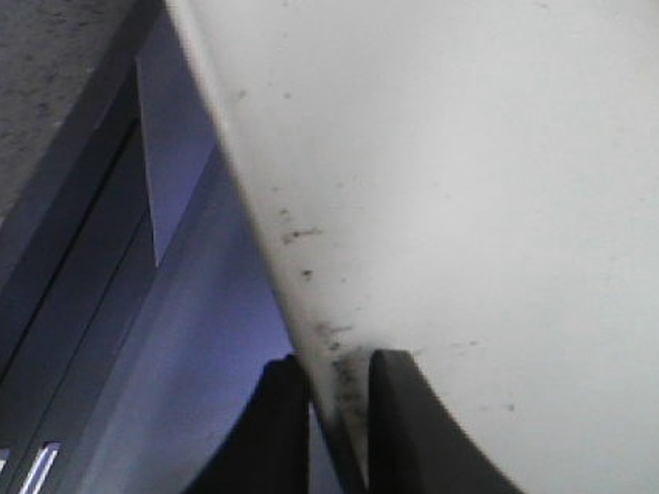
Of the two, the surface at (92, 33) and the surface at (324, 240), which one is farther back?
The surface at (92, 33)
How much distance separates the camera from the surface at (385, 370) in mm? A rough figure will do.
About 107 millimetres
From this vantage point, how far off is the surface at (410, 299) in mm? A rough figure will do.
About 134 millimetres
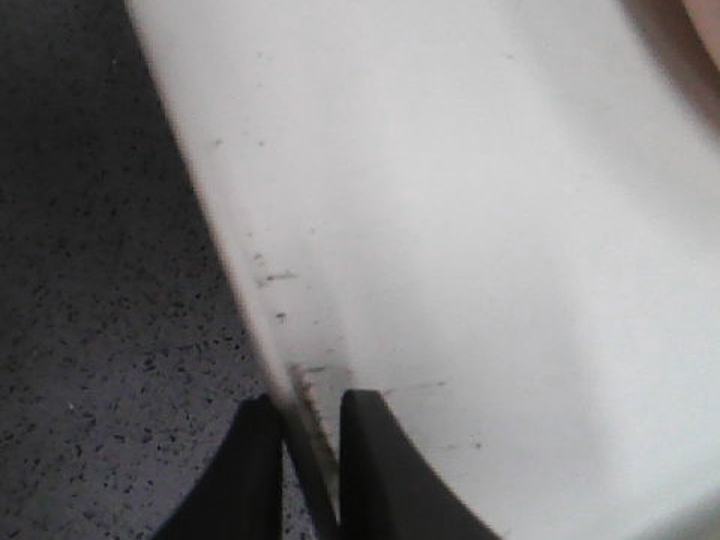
How much distance separates the camera from the surface at (135, 105) in mm? A rough figure will do.
About 271 millimetres
From this vantage point, how far off is the surface at (699, 429) in mm? A rough figure will do.
About 154 millimetres
